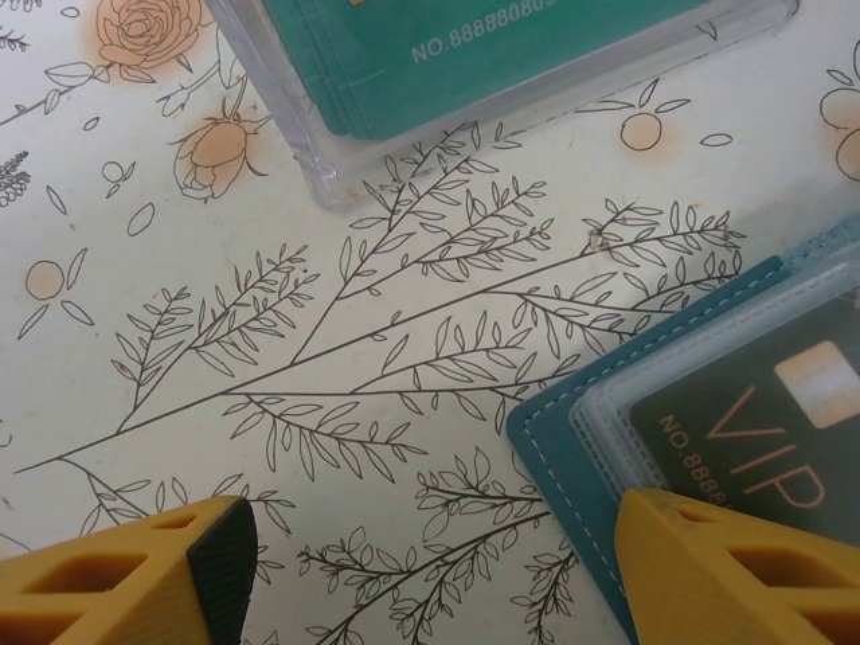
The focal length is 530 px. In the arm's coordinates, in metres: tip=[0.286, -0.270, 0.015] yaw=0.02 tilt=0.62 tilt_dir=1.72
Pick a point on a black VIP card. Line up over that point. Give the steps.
Black VIP card: pixel (754, 436)
Spot straight below the gripper: (439, 511)
Gap right in the image ≈ 0.052 m
Gap up in the image ≈ 0.014 m
Image right, in the arm's axes = (cos(yaw), sin(yaw)) = (cos(0.02), sin(0.02)) = (1.000, 0.020)
Image up, in the arm's axes = (-sin(yaw), cos(yaw)) = (-0.020, 1.000)
Move = gap right × image right + gap up × image up = 0.052 × (1.000, 0.020) + 0.014 × (-0.020, 1.000) = (0.052, 0.015) m
Target = tip + move = (0.286, -0.270) + (0.052, 0.015) = (0.338, -0.255) m
Distance to move = √(0.052² + 0.015²) = 0.054 m
Lined up before moving (within 0.02 m)? 0.054 ≥ 0.02, so no
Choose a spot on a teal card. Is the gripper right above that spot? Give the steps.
Teal card: pixel (401, 63)
Spot straight below the gripper: (439, 511)
Gap right in the image ≈ -0.003 m
Gap up in the image ≈ 0.080 m
Image right, in the arm's axes = (cos(yaw), sin(yaw)) = (cos(0.02), sin(0.02)) = (1.000, 0.020)
Image up, in the arm's axes = (-sin(yaw), cos(yaw)) = (-0.020, 1.000)
Move = gap right × image right + gap up × image up = -0.003 × (1.000, 0.020) + 0.080 × (-0.020, 1.000) = (-0.005, 0.080) m
Target = tip + move = (0.286, -0.270) + (-0.005, 0.080) = (0.281, -0.190) m
Distance to move = √((-0.005)² + 0.080²) = 0.080 m
Lined up (within 0.02 m)? 0.080 ≥ 0.02, so no
